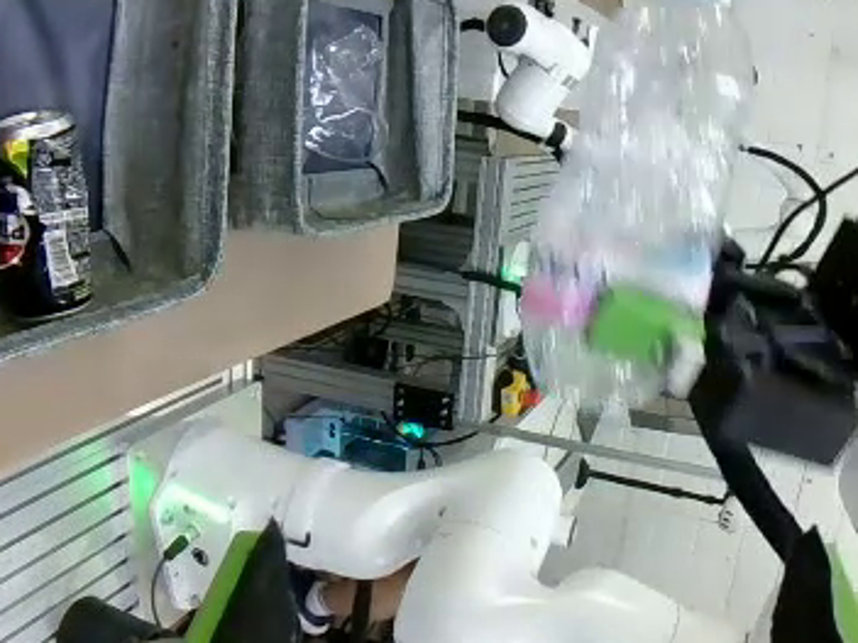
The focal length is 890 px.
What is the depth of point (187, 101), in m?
0.537
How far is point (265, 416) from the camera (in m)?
2.499
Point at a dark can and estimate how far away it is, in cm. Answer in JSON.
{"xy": [33, 150], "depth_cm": 42.5}
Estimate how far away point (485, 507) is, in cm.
83.1
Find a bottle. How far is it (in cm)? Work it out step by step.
Pixel: (624, 245)
Opposite edges: (570, 149), (728, 180)
Span in the image = √((728 - 570)² + (180 - 149)²) = 161 px
Physical span ≈ 5.3 cm
Distance from the camera = focal length · physical span / span in the image = 890 · 5.3 / 161 = 29.3 cm
